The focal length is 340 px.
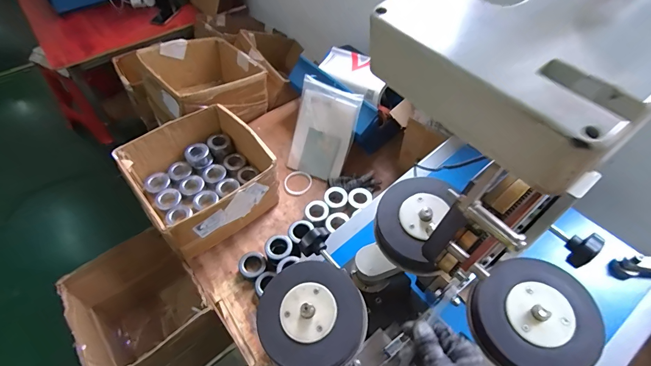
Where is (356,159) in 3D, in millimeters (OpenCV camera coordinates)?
(102, -76, 1116)

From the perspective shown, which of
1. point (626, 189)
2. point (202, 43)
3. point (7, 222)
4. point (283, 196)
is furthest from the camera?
point (7, 222)

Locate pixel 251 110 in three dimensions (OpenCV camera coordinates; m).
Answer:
(-0.256, -0.248, 1.161)

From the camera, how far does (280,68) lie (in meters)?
1.55

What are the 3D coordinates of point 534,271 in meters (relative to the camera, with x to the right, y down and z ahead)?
(0.255, 0.108, 0.411)

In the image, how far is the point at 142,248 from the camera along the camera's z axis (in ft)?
3.14

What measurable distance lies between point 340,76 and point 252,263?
0.64 meters

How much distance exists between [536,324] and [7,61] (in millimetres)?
2963

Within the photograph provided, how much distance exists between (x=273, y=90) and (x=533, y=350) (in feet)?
3.54

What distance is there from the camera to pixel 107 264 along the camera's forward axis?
0.92 meters

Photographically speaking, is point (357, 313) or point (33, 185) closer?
point (357, 313)

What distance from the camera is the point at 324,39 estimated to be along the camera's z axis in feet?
6.16

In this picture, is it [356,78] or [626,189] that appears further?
[356,78]

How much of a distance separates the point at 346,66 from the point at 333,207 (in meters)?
0.47

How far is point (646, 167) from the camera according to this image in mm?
679

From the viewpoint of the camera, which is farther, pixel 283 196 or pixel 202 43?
pixel 202 43

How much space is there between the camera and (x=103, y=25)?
1480 mm

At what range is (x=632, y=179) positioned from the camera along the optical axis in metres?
0.70

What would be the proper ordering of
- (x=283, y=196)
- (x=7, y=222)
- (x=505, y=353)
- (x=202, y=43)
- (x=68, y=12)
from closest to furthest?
(x=505, y=353), (x=283, y=196), (x=202, y=43), (x=68, y=12), (x=7, y=222)

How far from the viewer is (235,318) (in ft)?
2.62

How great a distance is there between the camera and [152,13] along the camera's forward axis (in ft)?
5.17

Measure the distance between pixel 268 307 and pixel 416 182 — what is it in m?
0.27

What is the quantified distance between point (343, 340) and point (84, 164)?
7.005ft
